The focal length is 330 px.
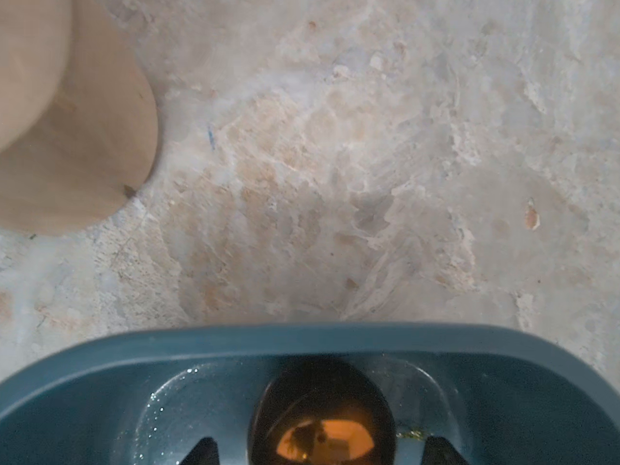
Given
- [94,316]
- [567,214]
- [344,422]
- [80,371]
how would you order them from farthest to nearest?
[567,214] → [94,316] → [344,422] → [80,371]

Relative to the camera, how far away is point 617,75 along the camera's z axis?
6.23 inches

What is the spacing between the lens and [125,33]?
0.139 meters

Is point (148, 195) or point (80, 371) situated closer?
point (80, 371)

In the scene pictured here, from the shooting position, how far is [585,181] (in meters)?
0.150

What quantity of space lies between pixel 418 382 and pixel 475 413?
2.3 centimetres

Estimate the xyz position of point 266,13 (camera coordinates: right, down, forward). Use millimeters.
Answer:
(-18, -84, 145)

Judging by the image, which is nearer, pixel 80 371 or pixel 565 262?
pixel 80 371

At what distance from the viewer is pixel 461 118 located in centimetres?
14.8

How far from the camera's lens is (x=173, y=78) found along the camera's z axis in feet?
0.454

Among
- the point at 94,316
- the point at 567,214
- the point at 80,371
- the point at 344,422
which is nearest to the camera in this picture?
the point at 80,371

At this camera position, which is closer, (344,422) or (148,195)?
(344,422)

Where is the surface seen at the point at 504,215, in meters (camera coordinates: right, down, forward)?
(0.087, -0.007, 0.144)

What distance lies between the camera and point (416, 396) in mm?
127

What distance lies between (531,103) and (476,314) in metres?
0.094

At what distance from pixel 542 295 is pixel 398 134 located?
9.4 cm

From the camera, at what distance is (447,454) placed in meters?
0.077

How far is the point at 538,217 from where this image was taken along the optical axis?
146 millimetres

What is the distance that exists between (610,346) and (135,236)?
21.3 cm

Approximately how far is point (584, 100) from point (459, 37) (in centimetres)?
6.7

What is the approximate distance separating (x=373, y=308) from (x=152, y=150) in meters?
0.104

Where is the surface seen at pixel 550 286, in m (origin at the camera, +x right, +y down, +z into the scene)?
(0.109, 0.023, 0.142)

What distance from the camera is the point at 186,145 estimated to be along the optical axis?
0.135m
